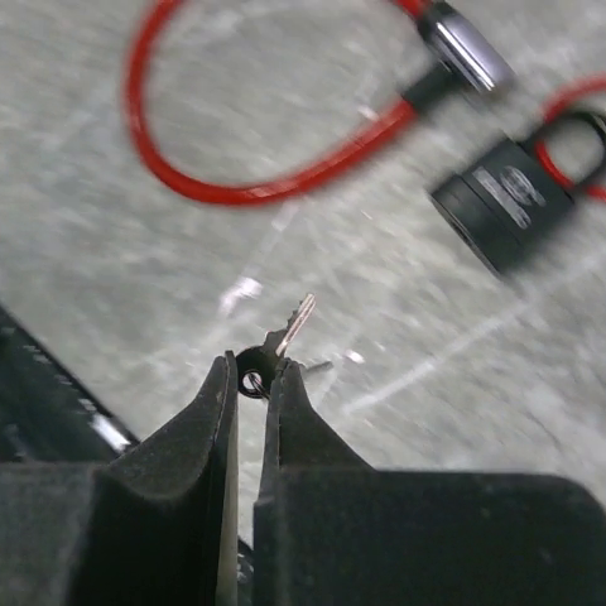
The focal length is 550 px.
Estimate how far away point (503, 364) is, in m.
0.287
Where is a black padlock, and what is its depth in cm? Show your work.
Pixel: (504, 201)
Edge pixels: (463, 237), (603, 114)
Size in the image = sqrt((603 - 463)**2 + (237 - 114)**2) = 186 px
True size ~ 9.1 cm
Depth = focal length * true size / size in the image = 550 * 9.1 / 186 = 26.9 cm
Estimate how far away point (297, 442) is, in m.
0.086
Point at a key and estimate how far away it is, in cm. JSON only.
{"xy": [258, 360], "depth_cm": 13.8}
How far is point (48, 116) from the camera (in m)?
0.416
